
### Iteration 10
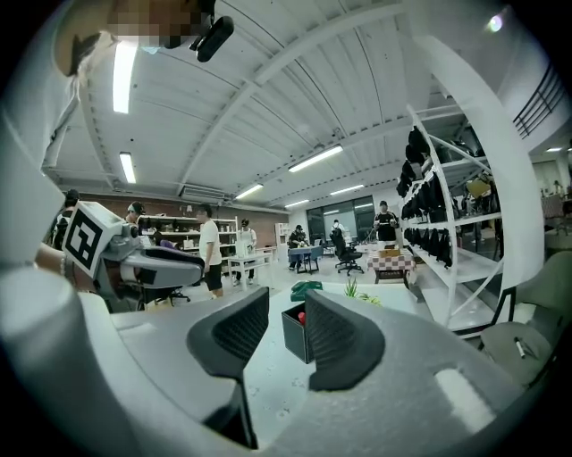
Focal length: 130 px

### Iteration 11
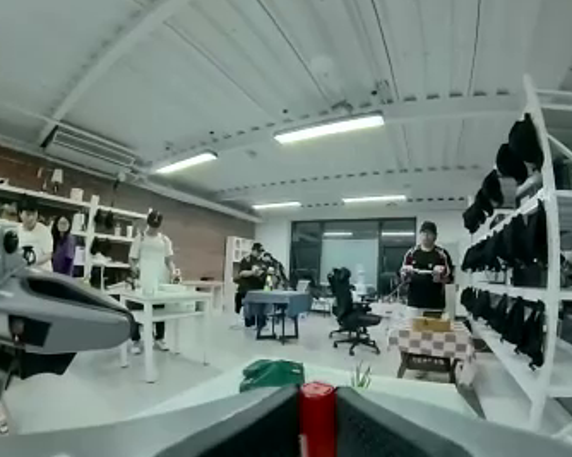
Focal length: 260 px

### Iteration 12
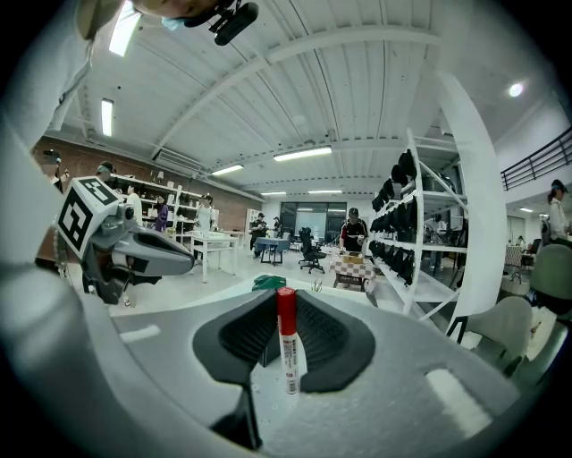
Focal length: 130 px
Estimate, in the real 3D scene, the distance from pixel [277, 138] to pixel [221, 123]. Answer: 3.6 feet
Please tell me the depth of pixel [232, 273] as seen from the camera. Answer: 8.5 feet
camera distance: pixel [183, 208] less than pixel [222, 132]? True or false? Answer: false
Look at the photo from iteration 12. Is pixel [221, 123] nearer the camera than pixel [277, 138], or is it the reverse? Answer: pixel [221, 123]
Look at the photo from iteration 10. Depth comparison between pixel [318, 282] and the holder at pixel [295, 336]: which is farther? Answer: pixel [318, 282]
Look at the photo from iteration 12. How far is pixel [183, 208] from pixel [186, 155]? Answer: 4.9 feet
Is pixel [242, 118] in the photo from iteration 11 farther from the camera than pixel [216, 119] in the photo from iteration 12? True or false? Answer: true
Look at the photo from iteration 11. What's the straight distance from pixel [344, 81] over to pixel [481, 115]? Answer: 4.6 feet
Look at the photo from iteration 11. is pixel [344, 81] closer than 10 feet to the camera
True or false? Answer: true
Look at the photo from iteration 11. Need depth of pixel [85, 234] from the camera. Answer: 10.7 feet
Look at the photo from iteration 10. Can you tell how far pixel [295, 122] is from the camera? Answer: 6.2 feet
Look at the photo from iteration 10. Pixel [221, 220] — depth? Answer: 13.5 feet
